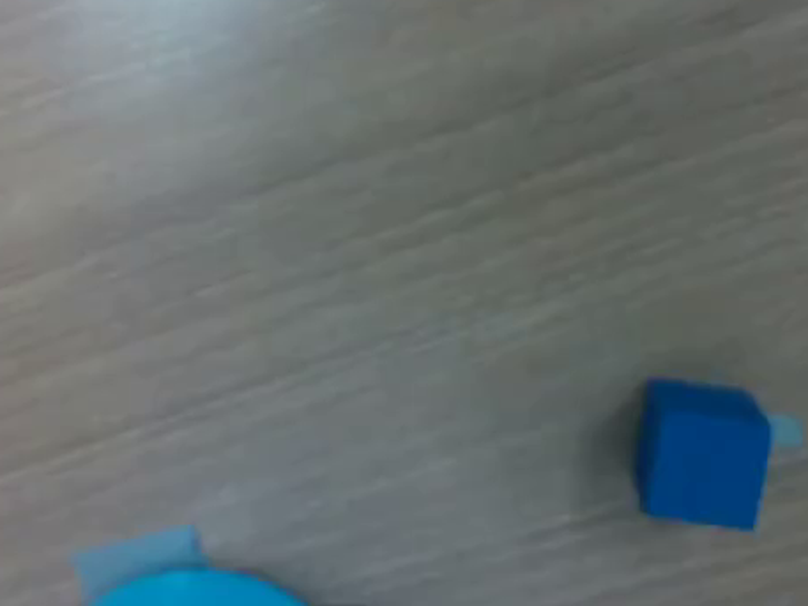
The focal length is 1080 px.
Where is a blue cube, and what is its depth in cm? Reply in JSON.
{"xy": [706, 433], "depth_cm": 24.3}
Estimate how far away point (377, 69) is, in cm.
25.4
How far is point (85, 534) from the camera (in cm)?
27.9
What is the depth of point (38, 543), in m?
0.280
